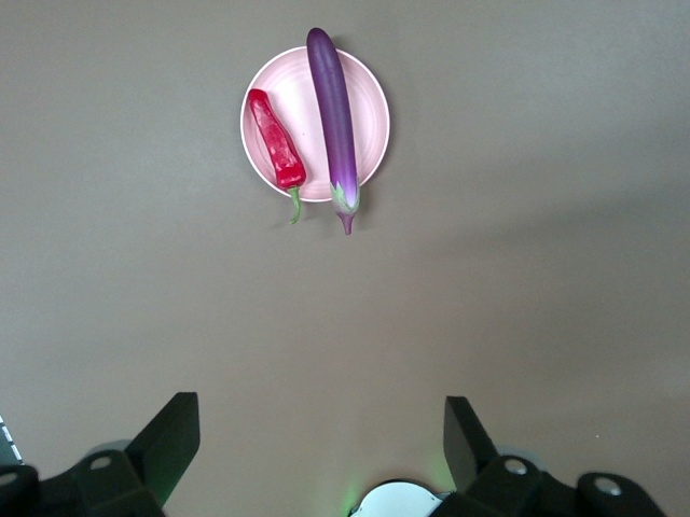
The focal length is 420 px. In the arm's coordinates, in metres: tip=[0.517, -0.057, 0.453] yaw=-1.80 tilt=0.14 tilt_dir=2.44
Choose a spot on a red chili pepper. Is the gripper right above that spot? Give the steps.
Red chili pepper: pixel (291, 175)
Going straight down, the gripper lands at: (361, 238)
Gap right in the picture ≈ -0.090 m
Gap up in the picture ≈ 0.093 m
Picture right, in the arm's axes = (cos(yaw), sin(yaw)) = (cos(-1.80), sin(-1.80)) = (-0.227, -0.974)
Picture up, in the arm's axes = (-sin(yaw), cos(yaw)) = (0.974, -0.227)
Move = gap right × picture right + gap up × picture up = -0.090 × (-0.227, -0.974) + 0.093 × (0.974, -0.227) = (0.111, 0.067) m
Goal = tip + move = (0.517, -0.057) + (0.111, 0.067) = (0.628, 0.010) m
Distance to move = √(0.111² + 0.067²) = 0.130 m
Lined up (within 0.02 m)? 0.130 ≥ 0.02, so no
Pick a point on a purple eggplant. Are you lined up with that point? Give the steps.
Purple eggplant: pixel (325, 61)
Going straight down, the gripper lands at: (361, 238)
Gap right in the picture ≈ -0.038 m
Gap up in the picture ≈ 0.223 m
Picture right, in the arm's axes = (cos(yaw), sin(yaw)) = (cos(-1.80), sin(-1.80)) = (-0.227, -0.974)
Picture up, in the arm's axes = (-sin(yaw), cos(yaw)) = (0.974, -0.227)
Move = gap right × picture right + gap up × picture up = -0.038 × (-0.227, -0.974) + 0.223 × (0.974, -0.227) = (0.226, -0.014) m
Goal = tip + move = (0.517, -0.057) + (0.226, -0.014) = (0.743, -0.071) m
Distance to move = √(0.226² + (-0.014)²) = 0.226 m
Lined up (within 0.02 m)? 0.226 ≥ 0.02, so no
